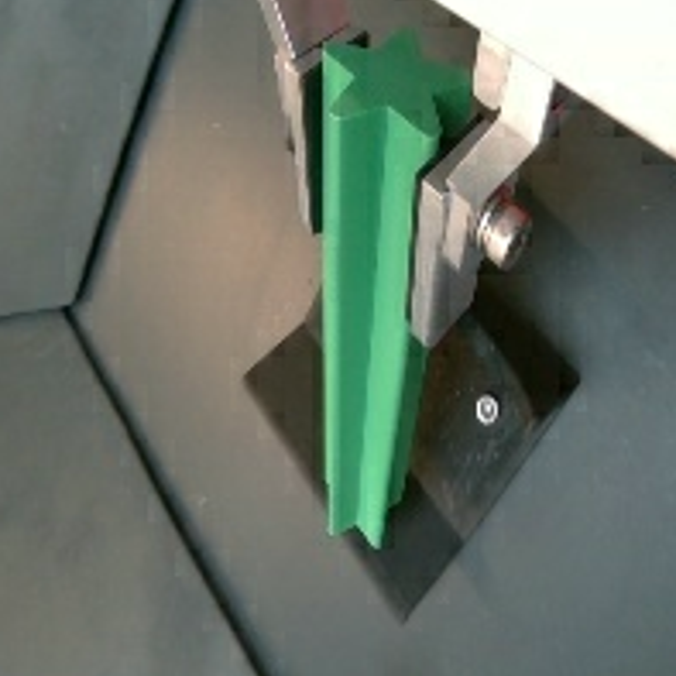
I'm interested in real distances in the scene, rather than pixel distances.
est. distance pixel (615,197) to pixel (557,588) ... 127 mm
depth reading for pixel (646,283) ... 205 mm
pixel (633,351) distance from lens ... 209 mm
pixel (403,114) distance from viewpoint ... 119 mm
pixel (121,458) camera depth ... 375 mm
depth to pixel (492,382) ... 235 mm
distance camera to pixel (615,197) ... 210 mm
